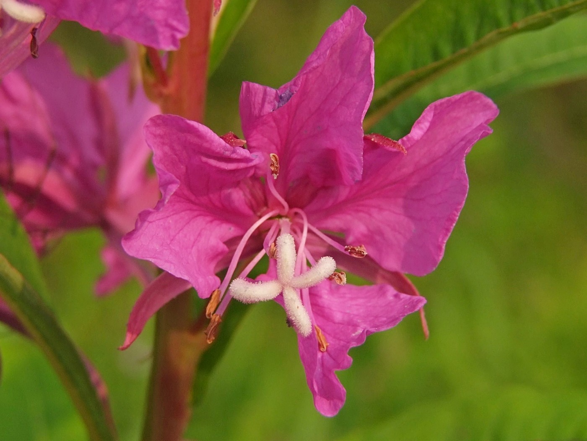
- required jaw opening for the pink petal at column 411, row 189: 0.9 centimetres
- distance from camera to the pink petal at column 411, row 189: 7.8 centimetres
